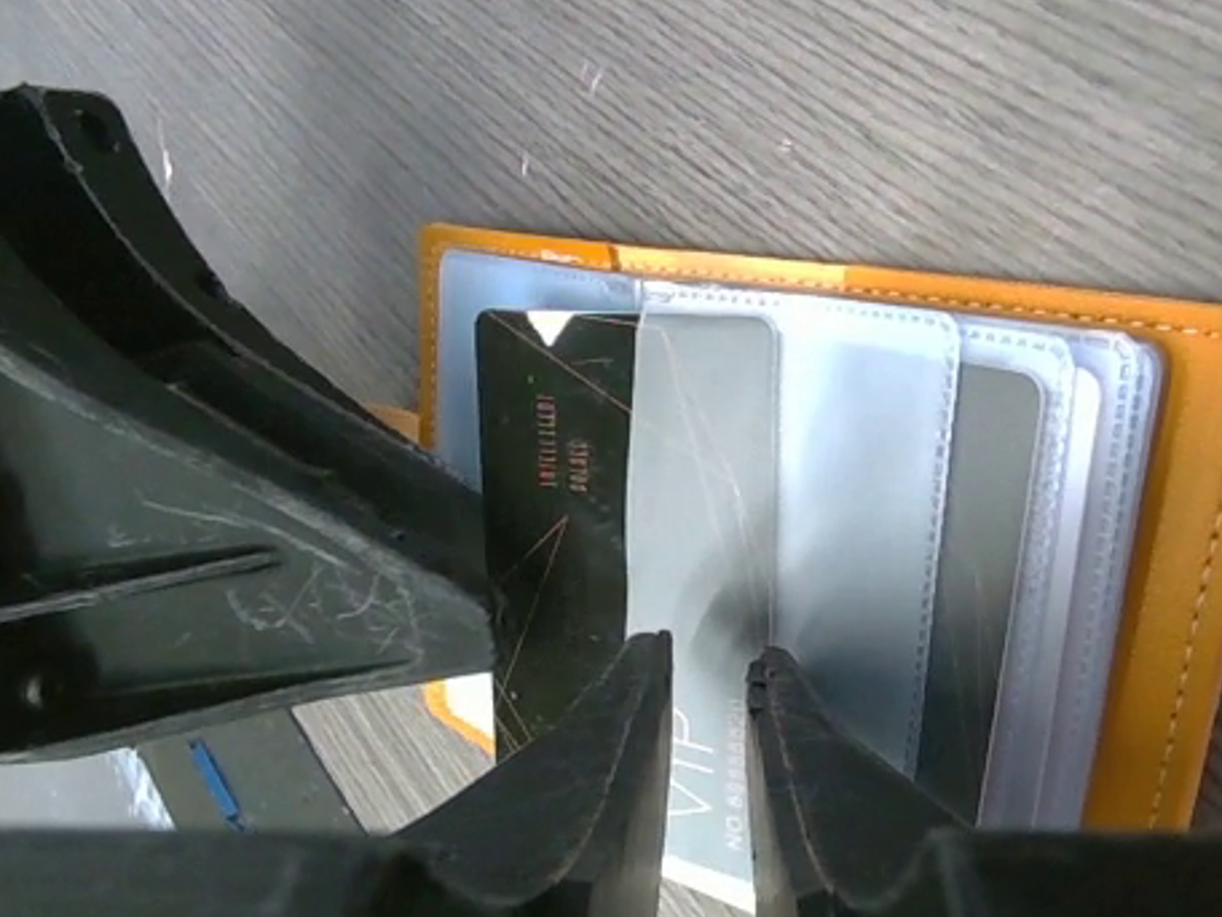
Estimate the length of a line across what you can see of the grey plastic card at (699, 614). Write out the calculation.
Actual size ≈ 9.0 cm
Endpoints: (696, 888), (704, 317)
Size in the image = √((704 − 696)² + (888 − 317)²) = 571 px
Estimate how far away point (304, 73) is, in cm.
23.5
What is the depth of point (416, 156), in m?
0.21
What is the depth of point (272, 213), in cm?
25.5
